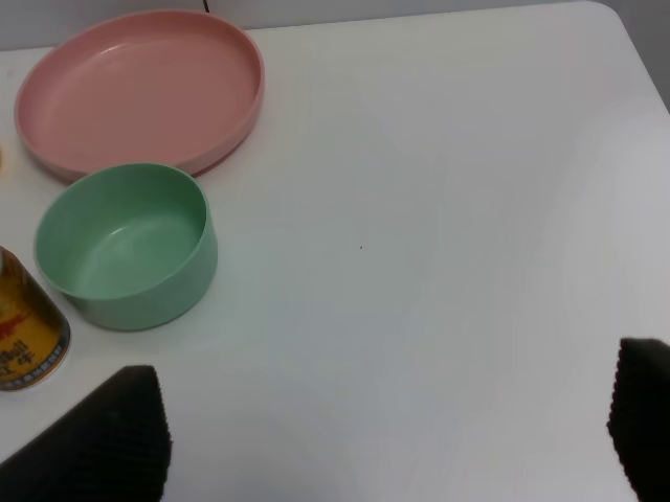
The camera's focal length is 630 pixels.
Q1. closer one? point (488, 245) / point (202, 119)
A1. Point (488, 245)

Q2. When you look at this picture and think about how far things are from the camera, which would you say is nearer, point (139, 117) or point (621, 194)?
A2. Point (621, 194)

